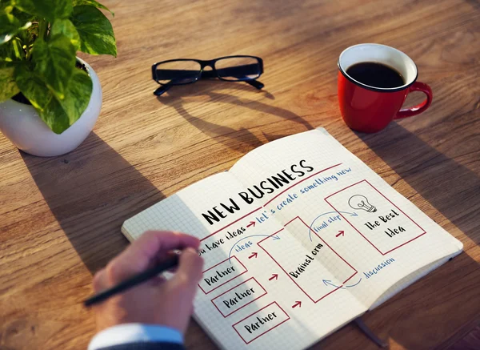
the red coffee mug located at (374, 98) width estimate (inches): 4
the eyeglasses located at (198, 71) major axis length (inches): 5
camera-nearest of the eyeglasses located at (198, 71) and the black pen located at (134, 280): black pen
